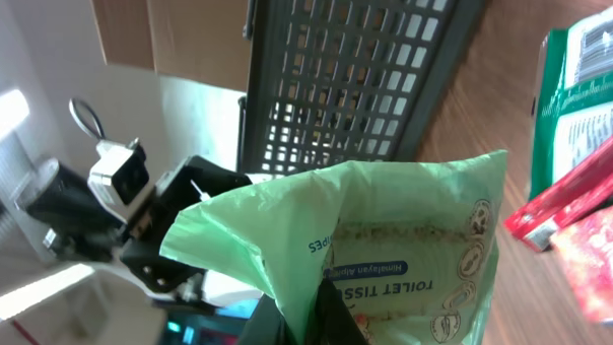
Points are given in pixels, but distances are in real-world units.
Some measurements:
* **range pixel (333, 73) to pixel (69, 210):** 34.5 centimetres
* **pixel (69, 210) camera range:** 33.0 centimetres
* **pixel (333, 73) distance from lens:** 44.3 centimetres
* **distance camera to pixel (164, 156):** 314.0 centimetres
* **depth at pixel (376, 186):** 9.6 centimetres
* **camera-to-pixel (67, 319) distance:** 343.9 centimetres
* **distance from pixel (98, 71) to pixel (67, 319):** 266.2 centimetres
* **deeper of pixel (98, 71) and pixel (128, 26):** pixel (98, 71)
